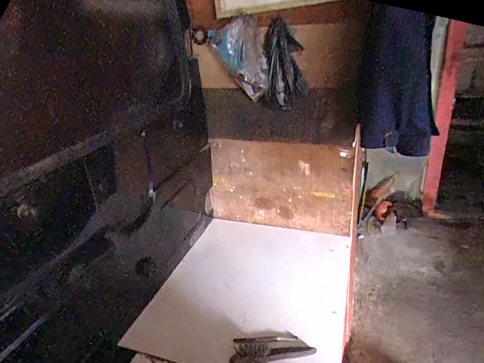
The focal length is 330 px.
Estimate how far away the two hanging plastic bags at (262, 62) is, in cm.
109.7
